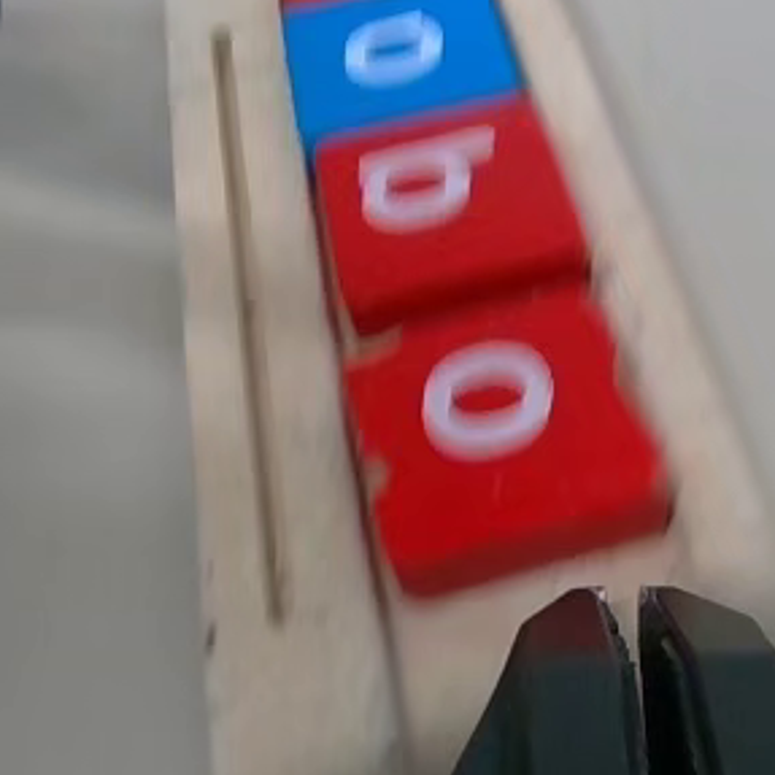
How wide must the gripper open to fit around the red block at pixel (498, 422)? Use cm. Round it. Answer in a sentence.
A grasp on the red block at pixel (498, 422) requires a jaw opening of about 3 cm.
